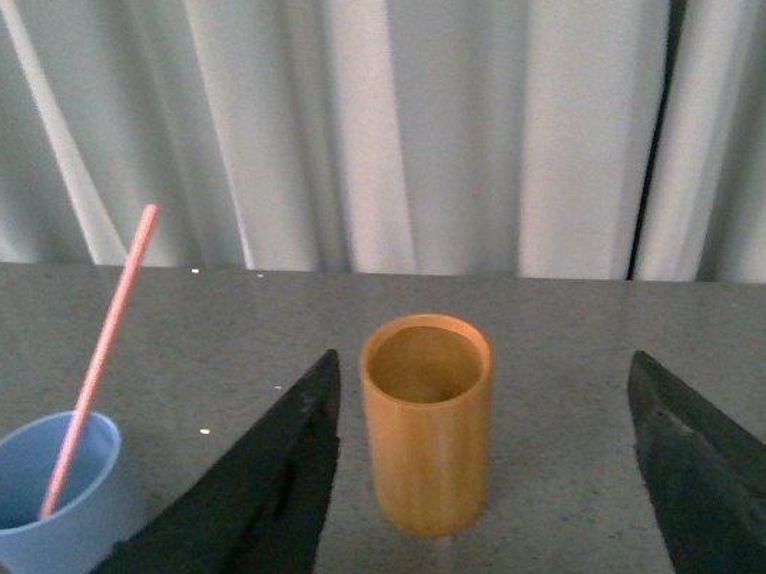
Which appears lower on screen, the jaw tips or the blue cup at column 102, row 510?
the blue cup at column 102, row 510
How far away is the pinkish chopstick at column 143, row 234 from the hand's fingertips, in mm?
299
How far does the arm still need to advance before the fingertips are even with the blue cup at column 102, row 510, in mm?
116
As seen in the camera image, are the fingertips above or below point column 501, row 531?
above
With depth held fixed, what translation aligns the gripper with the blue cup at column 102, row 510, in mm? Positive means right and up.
(-187, -214)
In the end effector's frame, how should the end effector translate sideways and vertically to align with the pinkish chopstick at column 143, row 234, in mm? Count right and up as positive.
(-179, -98)
